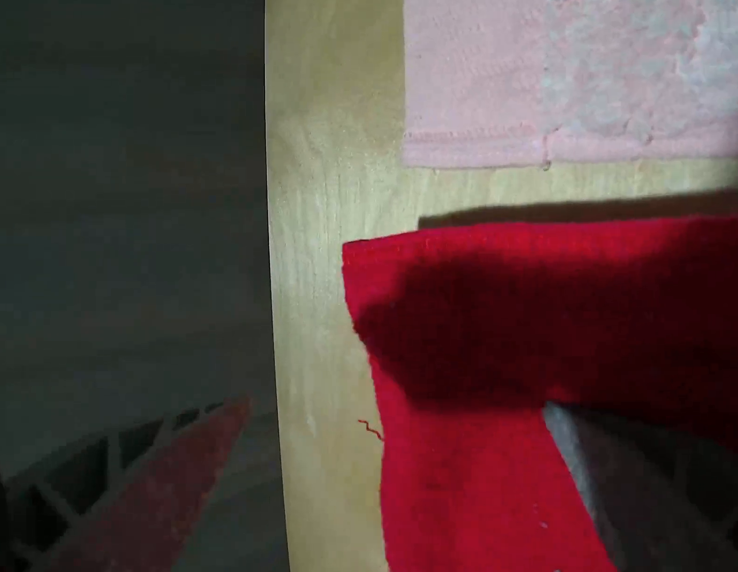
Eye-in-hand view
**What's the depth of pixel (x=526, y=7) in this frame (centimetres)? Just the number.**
10.9

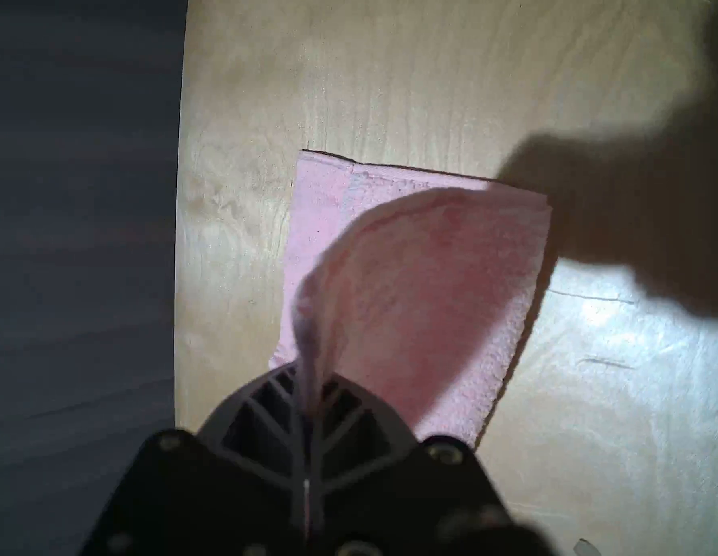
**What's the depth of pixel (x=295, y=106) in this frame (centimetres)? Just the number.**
28.4

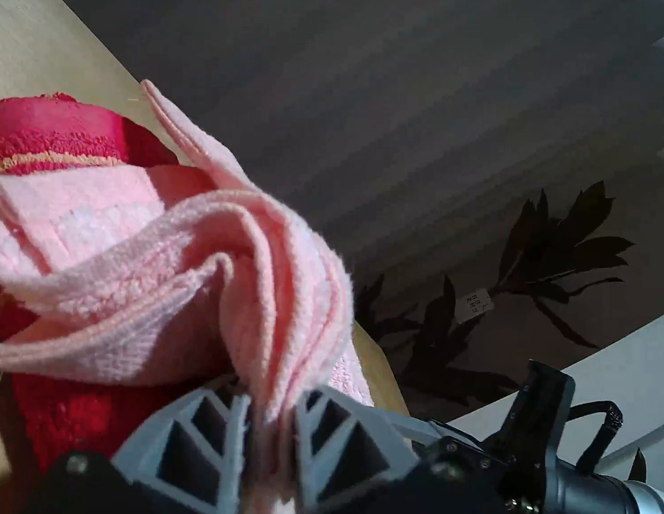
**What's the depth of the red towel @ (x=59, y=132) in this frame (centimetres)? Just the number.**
14.3

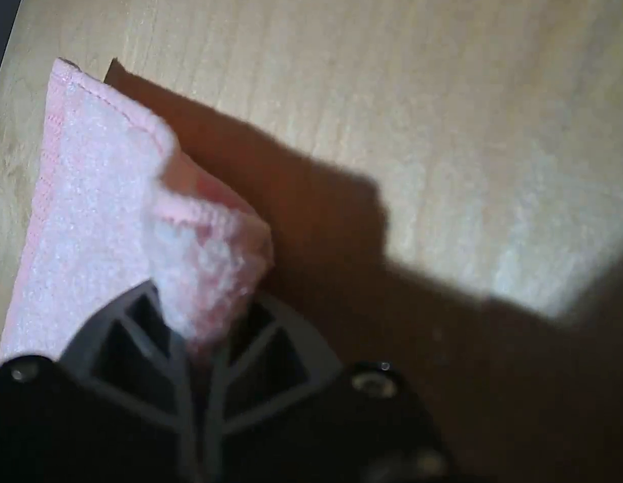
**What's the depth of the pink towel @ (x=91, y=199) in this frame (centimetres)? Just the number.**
17.1

